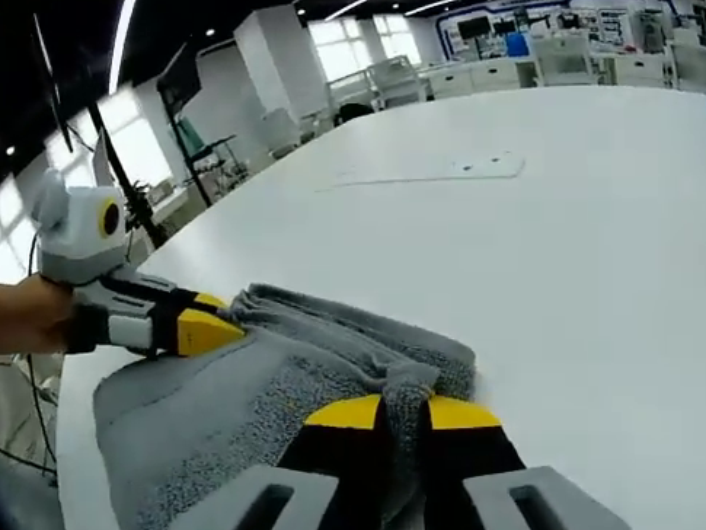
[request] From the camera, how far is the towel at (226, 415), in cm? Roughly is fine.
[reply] 14
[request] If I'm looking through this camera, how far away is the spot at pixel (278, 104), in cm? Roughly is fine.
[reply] 399
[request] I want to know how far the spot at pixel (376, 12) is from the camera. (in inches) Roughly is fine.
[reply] 201
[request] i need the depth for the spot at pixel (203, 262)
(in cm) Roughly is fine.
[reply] 42
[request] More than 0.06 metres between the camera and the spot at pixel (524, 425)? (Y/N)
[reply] Y
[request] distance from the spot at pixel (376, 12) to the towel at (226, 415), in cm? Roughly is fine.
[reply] 750
